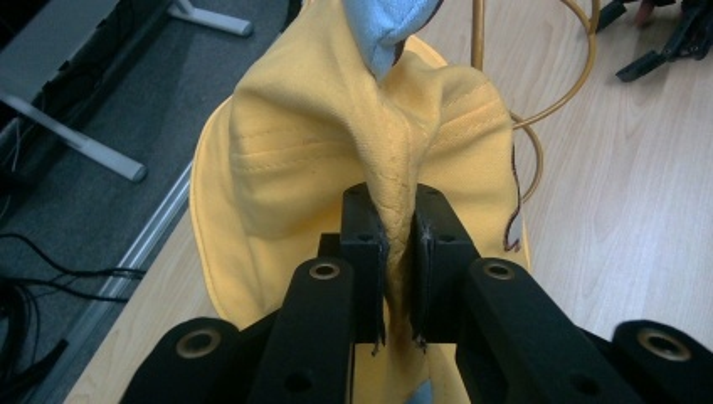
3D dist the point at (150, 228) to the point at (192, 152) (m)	0.3
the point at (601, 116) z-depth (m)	0.4
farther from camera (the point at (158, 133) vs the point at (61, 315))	point at (158, 133)
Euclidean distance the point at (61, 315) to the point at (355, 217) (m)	1.5
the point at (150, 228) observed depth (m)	1.3
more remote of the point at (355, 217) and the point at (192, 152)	point at (192, 152)
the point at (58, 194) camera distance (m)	1.5
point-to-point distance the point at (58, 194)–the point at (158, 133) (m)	0.5
